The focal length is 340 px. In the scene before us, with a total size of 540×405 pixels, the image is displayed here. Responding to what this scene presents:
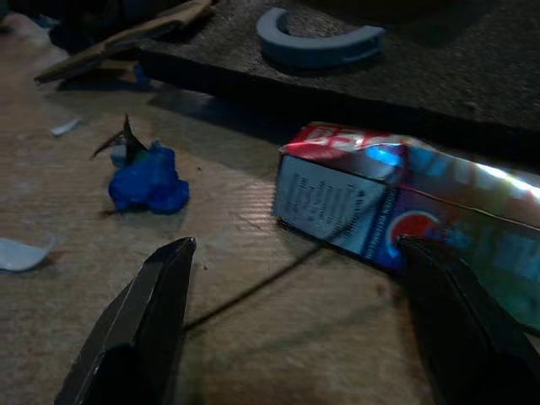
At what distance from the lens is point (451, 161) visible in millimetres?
106

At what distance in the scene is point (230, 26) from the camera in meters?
0.203

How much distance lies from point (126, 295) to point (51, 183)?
0.141 meters

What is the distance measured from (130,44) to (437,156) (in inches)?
6.92

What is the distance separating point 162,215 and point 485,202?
4.83 inches

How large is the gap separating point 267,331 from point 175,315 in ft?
0.116

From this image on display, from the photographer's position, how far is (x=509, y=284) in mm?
95

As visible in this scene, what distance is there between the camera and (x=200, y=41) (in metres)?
0.192

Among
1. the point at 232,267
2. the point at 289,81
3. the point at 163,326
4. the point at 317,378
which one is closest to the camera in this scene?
the point at 163,326

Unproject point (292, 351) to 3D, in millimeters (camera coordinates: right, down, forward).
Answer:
(8, 47, 106)

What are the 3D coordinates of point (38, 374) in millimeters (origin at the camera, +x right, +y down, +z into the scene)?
(-73, 56, 110)

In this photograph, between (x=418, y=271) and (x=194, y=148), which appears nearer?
(x=418, y=271)

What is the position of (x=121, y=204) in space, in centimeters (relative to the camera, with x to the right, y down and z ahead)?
(-6.1, 0.2, 14.3)

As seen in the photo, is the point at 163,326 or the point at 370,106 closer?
the point at 163,326

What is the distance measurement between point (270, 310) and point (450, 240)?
2.39 inches

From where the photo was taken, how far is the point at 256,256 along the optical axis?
0.431ft

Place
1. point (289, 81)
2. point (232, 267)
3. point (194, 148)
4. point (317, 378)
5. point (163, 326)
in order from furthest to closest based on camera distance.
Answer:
point (194, 148), point (289, 81), point (232, 267), point (317, 378), point (163, 326)

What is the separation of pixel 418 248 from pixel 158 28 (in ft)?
0.597

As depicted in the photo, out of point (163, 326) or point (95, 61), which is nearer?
point (163, 326)

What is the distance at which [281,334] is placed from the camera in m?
0.110

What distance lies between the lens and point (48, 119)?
238mm

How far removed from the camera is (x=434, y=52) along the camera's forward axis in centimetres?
15.2

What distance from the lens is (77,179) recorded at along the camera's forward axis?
183mm
